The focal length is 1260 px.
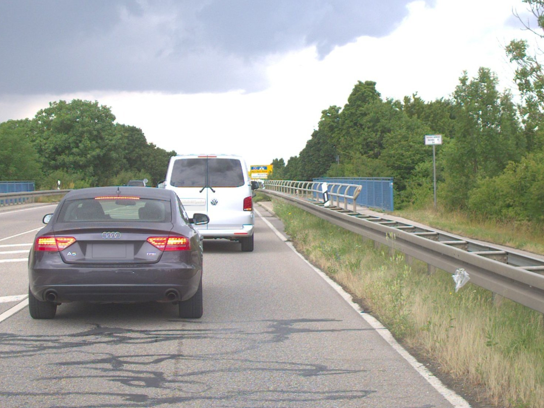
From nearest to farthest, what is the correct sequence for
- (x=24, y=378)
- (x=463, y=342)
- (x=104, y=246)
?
(x=24, y=378) < (x=463, y=342) < (x=104, y=246)

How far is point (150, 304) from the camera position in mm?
12867

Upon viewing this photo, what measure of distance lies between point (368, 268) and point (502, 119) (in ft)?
75.2

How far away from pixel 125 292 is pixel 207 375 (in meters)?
2.89

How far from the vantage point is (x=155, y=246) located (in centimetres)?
1252

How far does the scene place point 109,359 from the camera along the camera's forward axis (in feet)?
34.8

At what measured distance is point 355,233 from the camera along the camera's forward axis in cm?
2648

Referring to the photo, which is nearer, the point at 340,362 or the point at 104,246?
the point at 340,362

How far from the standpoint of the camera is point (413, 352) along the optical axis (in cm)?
1119

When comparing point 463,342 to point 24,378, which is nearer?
point 24,378

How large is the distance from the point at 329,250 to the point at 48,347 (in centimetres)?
1187

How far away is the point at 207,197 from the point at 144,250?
40.3 feet

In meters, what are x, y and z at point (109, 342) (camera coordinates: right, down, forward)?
(-1.50, 1.28, 11.66)

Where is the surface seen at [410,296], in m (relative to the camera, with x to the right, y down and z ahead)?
(1.43, 0.95, 13.16)

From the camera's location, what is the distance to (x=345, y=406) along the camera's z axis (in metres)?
8.50

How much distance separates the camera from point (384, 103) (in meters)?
79.6

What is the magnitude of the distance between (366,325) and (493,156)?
2729cm

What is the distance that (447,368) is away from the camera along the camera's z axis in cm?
991

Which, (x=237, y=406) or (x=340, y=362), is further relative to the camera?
(x=340, y=362)

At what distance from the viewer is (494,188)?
35.5 m

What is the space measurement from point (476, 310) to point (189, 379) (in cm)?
329

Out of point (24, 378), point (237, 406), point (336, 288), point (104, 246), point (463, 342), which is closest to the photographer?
point (237, 406)

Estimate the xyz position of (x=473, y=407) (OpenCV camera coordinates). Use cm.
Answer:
(134, 135, 847)
